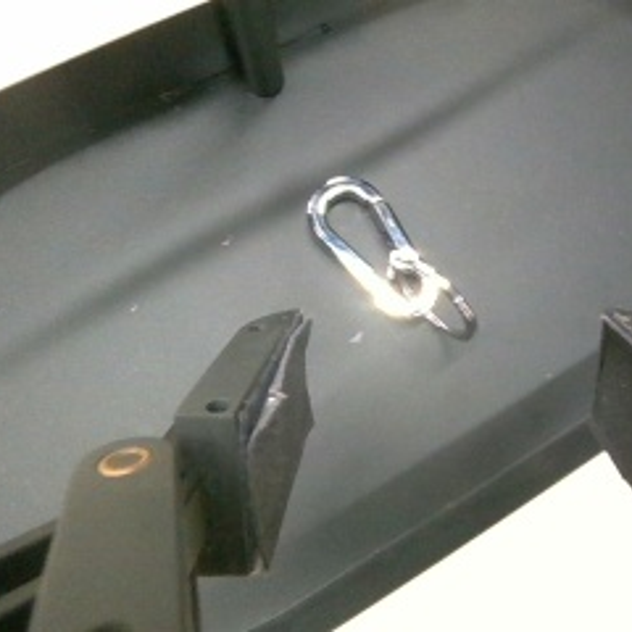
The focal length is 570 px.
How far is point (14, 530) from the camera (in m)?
0.152
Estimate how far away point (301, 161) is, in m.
0.179
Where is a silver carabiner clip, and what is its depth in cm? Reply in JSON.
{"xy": [406, 290], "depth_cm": 17.5}
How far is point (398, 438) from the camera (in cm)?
16.7
